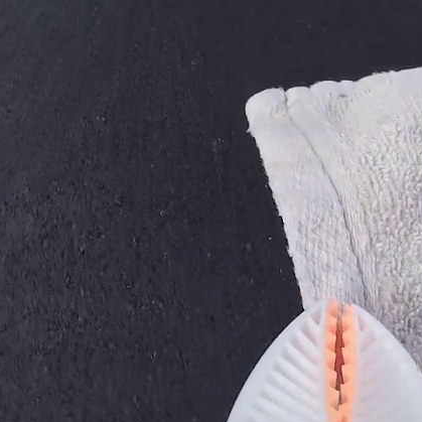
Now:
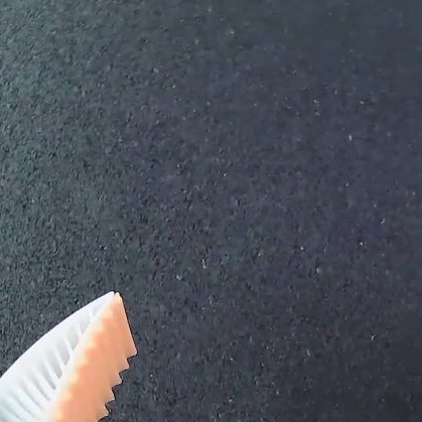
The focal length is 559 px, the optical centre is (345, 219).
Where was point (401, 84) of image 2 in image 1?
[134, 188]
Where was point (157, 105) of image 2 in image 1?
out of view
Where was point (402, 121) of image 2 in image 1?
[138, 249]
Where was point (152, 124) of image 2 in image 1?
out of view
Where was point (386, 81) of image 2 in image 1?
[114, 189]
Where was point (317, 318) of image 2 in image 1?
out of view
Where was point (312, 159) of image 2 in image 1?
[46, 334]
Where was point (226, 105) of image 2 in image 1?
out of view
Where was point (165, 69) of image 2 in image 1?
out of view
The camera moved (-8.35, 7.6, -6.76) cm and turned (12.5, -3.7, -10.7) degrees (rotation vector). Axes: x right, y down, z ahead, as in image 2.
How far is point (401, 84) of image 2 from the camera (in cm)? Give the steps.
In image 1: (134, 188)
Lens distortion: too large to triangulate
Depth ≈ 24.2 cm
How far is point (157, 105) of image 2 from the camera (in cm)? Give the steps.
In image 1: out of view, so can't triangulate
Depth ≈ 21.5 cm
